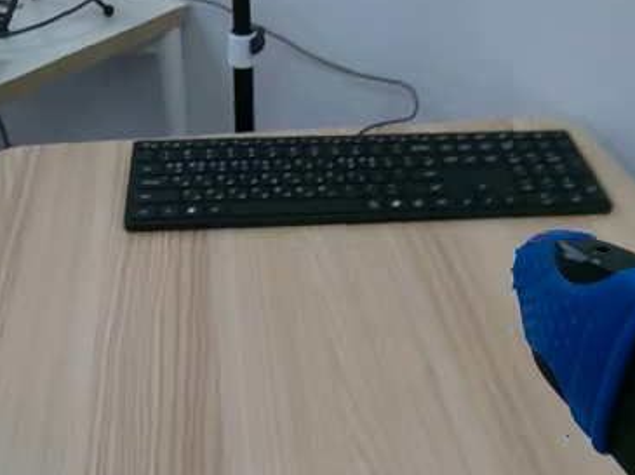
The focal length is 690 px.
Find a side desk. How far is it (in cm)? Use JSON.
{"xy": [91, 35], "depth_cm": 84.6}
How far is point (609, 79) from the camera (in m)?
0.665
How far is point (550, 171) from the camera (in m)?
0.611
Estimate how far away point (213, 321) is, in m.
0.479
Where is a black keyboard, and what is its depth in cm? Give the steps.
Location: (360, 176)
Edges: (126, 186), (592, 169)
Size in pixels = sqrt((592 - 126)^2 + (186 - 169)^2) = 466 px
Physical size ≈ 41.4 cm
Distance = focal length * physical size / size in pixels = 690 * 41.4 / 466 = 61.3 cm
